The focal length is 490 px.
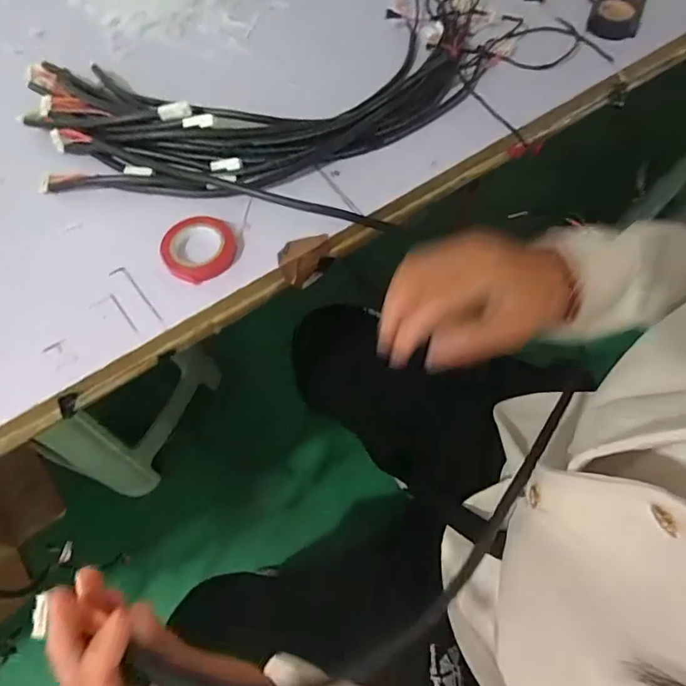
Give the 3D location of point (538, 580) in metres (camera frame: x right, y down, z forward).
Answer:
(0.112, 0.136, 0.283)

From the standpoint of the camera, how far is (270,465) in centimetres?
117.7

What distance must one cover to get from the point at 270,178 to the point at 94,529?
0.920 meters

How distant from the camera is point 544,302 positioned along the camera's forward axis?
0.315 meters

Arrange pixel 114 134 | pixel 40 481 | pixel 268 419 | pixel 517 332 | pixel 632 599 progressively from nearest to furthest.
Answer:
1. pixel 632 599
2. pixel 517 332
3. pixel 114 134
4. pixel 40 481
5. pixel 268 419

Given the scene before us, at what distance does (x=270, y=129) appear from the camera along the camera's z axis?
1.477 ft

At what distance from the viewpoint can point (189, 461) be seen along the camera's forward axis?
1131mm

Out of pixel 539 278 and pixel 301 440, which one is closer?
pixel 539 278

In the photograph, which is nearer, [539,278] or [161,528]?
[539,278]

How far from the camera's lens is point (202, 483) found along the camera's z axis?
1.126 meters

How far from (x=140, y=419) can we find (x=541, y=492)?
3.027 ft

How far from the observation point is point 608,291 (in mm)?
347

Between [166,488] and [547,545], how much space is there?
984 mm

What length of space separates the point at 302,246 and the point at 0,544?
0.959 meters

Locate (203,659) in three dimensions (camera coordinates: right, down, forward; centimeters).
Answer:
(-7.0, 15.9, 24.8)

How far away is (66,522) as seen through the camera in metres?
1.017

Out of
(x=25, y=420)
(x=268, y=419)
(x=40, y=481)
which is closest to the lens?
(x=25, y=420)

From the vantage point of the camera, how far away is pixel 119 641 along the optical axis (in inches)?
8.73

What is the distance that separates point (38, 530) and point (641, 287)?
116.7 cm

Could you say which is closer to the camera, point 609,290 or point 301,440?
point 609,290

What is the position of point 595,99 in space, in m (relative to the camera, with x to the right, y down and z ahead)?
(0.261, -0.252, 0.511)

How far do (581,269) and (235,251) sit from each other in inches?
10.42

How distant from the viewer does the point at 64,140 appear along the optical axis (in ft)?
1.496
